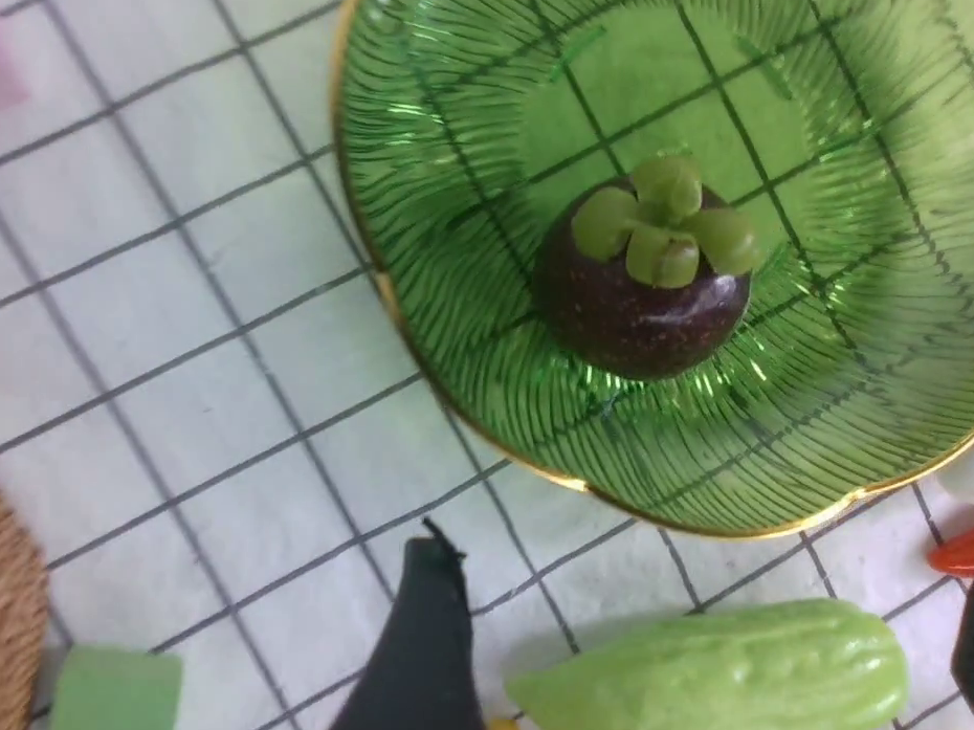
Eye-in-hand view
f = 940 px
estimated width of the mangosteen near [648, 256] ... 64 mm
